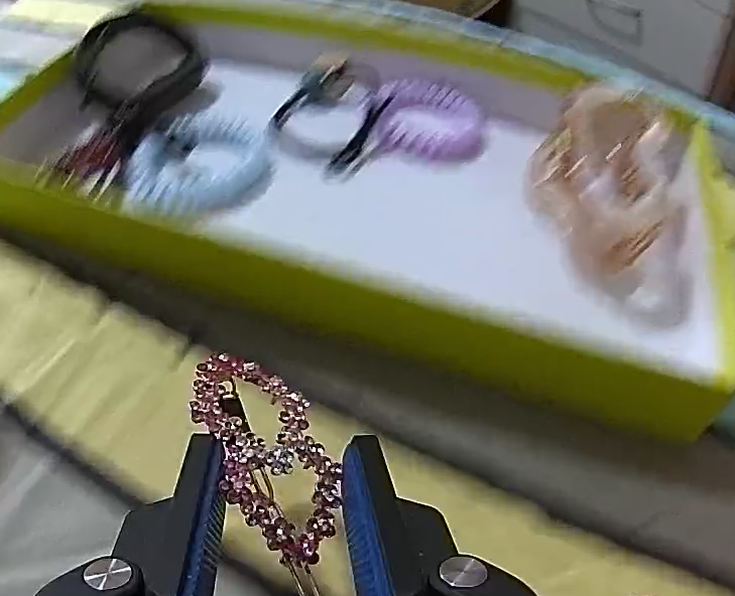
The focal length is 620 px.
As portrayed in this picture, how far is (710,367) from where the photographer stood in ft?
0.561

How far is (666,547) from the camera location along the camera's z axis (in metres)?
0.149

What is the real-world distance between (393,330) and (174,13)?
0.718ft

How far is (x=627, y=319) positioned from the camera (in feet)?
0.661

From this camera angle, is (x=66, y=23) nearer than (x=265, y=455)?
No

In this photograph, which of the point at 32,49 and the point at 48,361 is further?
the point at 32,49

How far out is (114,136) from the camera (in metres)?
0.233

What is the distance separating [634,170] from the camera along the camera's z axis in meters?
0.205

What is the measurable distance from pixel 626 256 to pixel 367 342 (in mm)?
98

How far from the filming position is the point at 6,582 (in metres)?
0.126

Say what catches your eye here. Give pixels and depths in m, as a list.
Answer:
- tray (722, 270): 0.185 m
- pink clip (273, 481): 0.127 m

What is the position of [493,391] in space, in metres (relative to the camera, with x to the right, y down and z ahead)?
(0.037, 0.027, 0.179)

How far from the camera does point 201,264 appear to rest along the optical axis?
18.4 cm

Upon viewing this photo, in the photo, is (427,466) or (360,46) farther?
(360,46)

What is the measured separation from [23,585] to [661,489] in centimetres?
17.6

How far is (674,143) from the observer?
253 millimetres

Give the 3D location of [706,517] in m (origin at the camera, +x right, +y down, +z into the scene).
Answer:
(0.102, 0.063, 0.155)

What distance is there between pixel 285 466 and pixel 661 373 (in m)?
0.101
